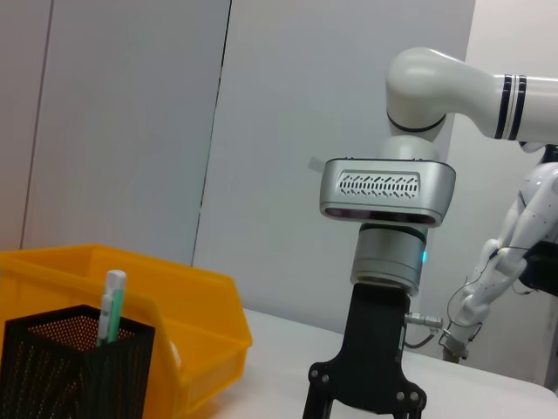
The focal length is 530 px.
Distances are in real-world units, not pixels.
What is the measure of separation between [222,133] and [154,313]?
56.4 cm

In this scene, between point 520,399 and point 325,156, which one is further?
point 325,156

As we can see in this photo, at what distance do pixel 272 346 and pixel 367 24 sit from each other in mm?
539

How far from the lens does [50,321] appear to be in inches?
15.51

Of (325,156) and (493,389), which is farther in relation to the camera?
(325,156)

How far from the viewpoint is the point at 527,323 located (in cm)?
249.6

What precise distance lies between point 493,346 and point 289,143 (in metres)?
2.064

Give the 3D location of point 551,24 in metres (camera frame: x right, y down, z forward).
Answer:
(1.286, -0.869, 2.472)

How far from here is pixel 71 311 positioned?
410 mm

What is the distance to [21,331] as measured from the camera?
352mm

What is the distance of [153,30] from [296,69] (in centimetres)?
26.9

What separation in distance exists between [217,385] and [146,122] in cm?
40.6

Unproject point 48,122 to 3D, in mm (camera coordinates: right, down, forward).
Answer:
(-245, -97, 583)

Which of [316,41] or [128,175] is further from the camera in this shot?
[316,41]

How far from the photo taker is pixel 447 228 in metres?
2.603

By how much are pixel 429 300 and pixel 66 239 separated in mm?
2285

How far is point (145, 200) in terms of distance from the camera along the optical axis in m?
0.788

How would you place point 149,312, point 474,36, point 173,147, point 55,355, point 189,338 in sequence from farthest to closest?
point 474,36 > point 173,147 > point 189,338 > point 149,312 > point 55,355

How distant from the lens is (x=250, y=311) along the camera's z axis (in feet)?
3.013

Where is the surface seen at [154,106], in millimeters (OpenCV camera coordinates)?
(-171, -152, 768)

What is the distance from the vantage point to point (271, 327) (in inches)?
32.83

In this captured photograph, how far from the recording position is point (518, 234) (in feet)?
6.205

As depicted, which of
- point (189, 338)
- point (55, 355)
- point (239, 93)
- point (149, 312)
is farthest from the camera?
point (239, 93)
